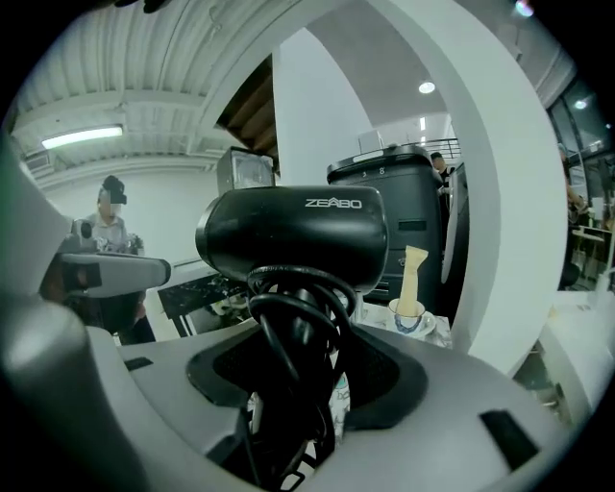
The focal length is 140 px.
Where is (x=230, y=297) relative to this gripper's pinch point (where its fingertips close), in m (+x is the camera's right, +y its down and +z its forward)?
(-0.421, 0.215, 0.617)

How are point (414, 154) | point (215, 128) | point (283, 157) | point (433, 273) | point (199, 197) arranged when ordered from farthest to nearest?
point (199, 197) → point (215, 128) → point (283, 157) → point (433, 273) → point (414, 154)

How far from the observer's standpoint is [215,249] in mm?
89

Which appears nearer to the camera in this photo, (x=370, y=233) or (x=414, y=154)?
(x=370, y=233)

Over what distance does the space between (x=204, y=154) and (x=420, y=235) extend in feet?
9.75

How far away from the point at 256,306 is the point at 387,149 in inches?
25.90

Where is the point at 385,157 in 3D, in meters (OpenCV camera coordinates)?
(0.309, -0.364, 0.477)

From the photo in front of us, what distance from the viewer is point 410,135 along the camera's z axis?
3838mm

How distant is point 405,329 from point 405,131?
6.66 m

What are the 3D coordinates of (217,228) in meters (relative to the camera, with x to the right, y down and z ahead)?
(-0.060, -0.014, 0.086)

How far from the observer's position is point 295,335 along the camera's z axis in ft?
0.24

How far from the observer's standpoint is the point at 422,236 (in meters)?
0.50

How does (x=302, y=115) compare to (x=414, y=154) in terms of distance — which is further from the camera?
(x=302, y=115)

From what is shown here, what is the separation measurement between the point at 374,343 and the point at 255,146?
100.17 inches

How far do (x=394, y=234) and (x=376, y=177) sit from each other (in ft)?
0.86

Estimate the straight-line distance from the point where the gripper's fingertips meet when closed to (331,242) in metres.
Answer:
0.07

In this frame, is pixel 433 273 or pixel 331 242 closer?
pixel 331 242

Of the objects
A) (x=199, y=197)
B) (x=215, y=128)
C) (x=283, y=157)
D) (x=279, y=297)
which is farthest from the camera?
(x=199, y=197)

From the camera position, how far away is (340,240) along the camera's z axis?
0.08m

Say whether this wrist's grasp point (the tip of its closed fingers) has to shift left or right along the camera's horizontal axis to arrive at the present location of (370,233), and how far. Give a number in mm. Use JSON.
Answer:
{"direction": "right", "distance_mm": 43}

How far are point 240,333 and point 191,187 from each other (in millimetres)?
3223

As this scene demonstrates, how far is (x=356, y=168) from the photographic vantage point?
1.933ft

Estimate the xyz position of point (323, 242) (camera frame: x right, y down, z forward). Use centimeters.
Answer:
(0.9, -0.3, 8.0)

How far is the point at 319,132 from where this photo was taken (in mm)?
953

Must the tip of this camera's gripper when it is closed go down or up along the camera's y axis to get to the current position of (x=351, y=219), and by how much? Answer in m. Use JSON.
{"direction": "up", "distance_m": 0.070}

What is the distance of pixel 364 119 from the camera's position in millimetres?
1995

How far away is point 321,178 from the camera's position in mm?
969
